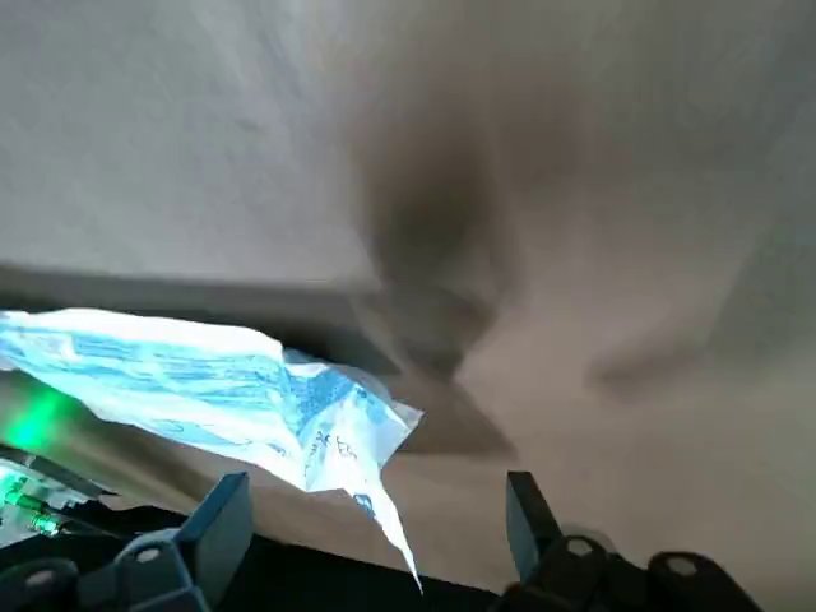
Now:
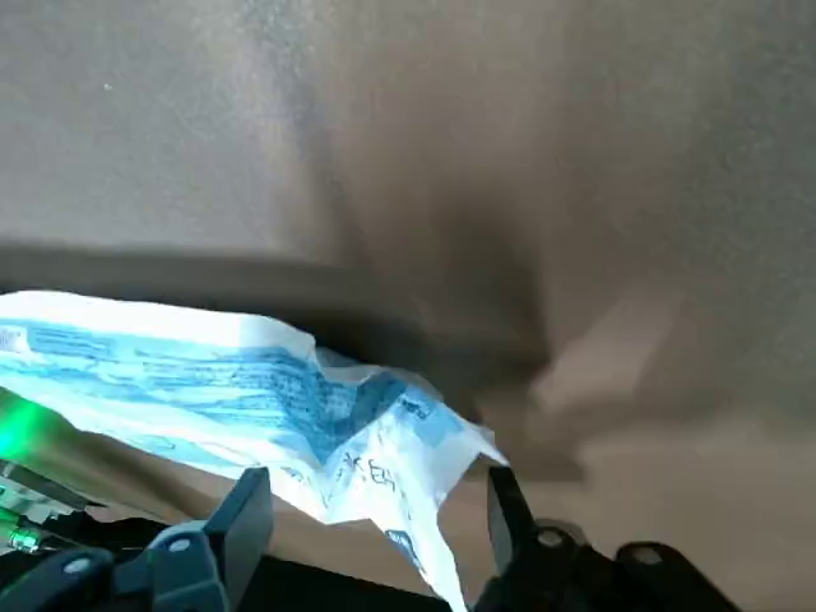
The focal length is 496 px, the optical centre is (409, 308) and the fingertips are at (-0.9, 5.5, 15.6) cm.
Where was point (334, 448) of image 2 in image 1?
[303, 426]
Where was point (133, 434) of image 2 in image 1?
[150, 419]
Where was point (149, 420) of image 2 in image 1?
[164, 408]
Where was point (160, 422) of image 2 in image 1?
[172, 410]
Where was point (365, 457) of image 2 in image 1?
[333, 434]
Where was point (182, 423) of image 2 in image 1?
[190, 410]
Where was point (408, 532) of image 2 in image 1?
[369, 494]
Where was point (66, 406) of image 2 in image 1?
[97, 398]
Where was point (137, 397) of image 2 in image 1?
[154, 388]
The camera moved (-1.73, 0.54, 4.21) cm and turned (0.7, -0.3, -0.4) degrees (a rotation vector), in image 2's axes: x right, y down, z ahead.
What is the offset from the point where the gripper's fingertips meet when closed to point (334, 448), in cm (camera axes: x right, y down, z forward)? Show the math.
In image 1: (303, 426)
Lens distortion: small
With the camera's turn undone = (303, 426) rotated by (-0.7, 0.3, 0.4) degrees = (305, 432)
Parallax in x = 305 − 334 = -29 px
Pixels from centre = 305 − 409 = -104 px
Depth = (focal length × move right − pixels from centre × move ahead) / parallax = (496 × (-1.73) − (-104) × 4.21) / (-29) = (-858.08 − (-437.84)) / (-29) = -420.24 / (-29) = 14.5 cm
Right of the camera = (x − centre x) × depth / focal length = (334 − 409) × 14.5 / 496 = -2.2 cm
Down from the camera = (y − centre y) × depth / focal length = (448 − 308) × 14.5 / 496 = 4.1 cm
Offset = (right, down, depth) − fingertips = (-2.2, 4.1, 14.5) − (-0.9, 5.5, 15.6) = (-1.3, -1.4, -1.1) cm
Would closing now pinch that exact spot? maybe
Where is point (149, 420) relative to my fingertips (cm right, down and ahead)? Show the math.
In image 1: (164, 408)
Lens distortion: small, but the parallax is too slight for a reliable depth
Depth by eye ≈ 16.0 cm
Right of the camera = (x − centre x) × depth / focal length = (149 − 409) × 16.0 / 496 = -8.4 cm
Down from the camera = (y − centre y) × depth / focal length = (420 − 308) × 16.0 / 496 = 3.6 cm
Offset = (right, down, depth) − fingertips = (-8.4, 3.6, 16.0) − (-0.9, 5.5, 15.6) = (-7.5, -1.9, 0.4) cm
Would closing now pinch that exact spot? no
